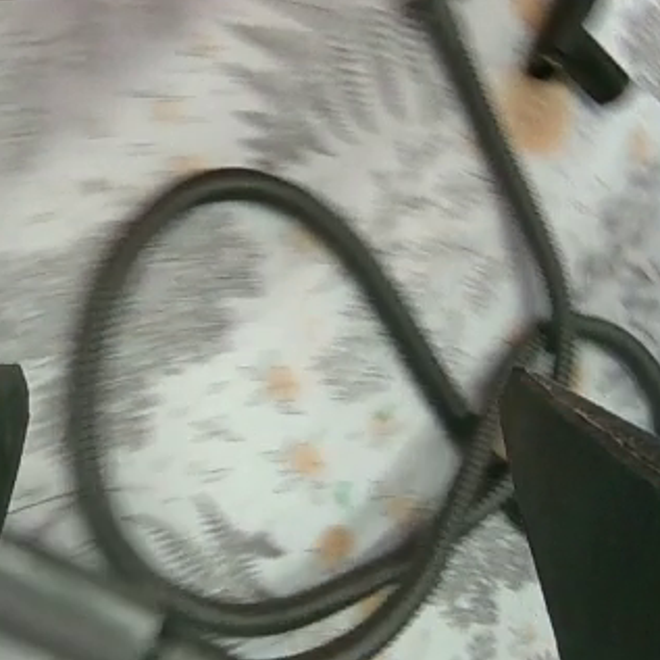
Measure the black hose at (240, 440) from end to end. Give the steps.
Real size ~ 19.8 cm
Edge pixels: (100, 267), (397, 633)
Size in pixels = sqrt((397 - 100)**2 + (633 - 267)**2) = 471 px
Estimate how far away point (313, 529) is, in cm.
35.4
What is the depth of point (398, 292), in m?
0.368
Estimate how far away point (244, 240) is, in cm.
34.2
